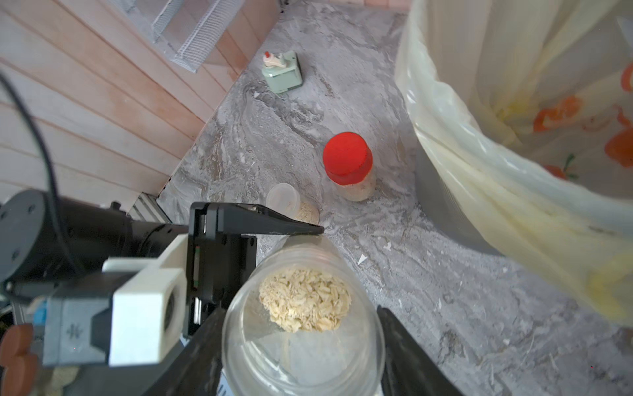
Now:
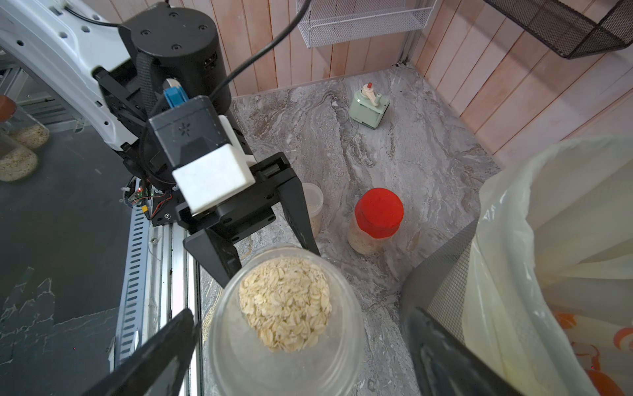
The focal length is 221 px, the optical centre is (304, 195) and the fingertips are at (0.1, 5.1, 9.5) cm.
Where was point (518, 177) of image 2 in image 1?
[409, 40]
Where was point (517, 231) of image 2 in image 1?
[436, 98]
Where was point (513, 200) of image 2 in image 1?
[416, 67]
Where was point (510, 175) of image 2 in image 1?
[405, 42]
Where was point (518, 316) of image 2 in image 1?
[491, 172]
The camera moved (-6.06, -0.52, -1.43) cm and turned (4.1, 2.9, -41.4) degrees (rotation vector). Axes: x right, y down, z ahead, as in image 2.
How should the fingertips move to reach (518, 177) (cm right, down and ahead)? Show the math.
Same point in image 1: (409, 40)
Lens distortion: small, but non-square pixels can throw off triangulation
Estimated depth ~ 17.3 cm
Right of the camera = (x - centre x) * depth / focal length = (518 - 304) * 17.3 / 221 = 16.8 cm
Down from the camera = (y - centre y) * depth / focal length = (177 - 195) * 17.3 / 221 = -1.4 cm
Offset = (right, down, depth) - fingertips = (16.8, -1.4, 17.3) - (0.1, 5.1, 9.5) = (16.7, -6.5, 7.8) cm
Between the fingers? no
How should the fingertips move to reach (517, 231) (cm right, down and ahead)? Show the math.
Same point in image 1: (436, 98)
Lens distortion: small
Without the rotation = (436, 98) rotated by (-4.1, -2.9, 41.4) degrees = (445, 219)
Parallax in x = 445 - 517 = -72 px
Pixels from centre = 445 - 304 = 141 px
Depth = (focal length * move right - pixels from centre * move ahead) / parallax = (221 * (-6.06) - 141 * (-1.43)) / (-72) = (-1339.26 - (-201.63)) / (-72) = -1137.63 / (-72) = 15.8 cm
Right of the camera ~ 15.3 cm
Down from the camera ~ 2.4 cm
Offset = (right, down, depth) - fingertips = (15.3, 2.4, 15.8) - (0.1, 5.1, 9.5) = (15.2, -2.7, 6.3) cm
Between the fingers? no
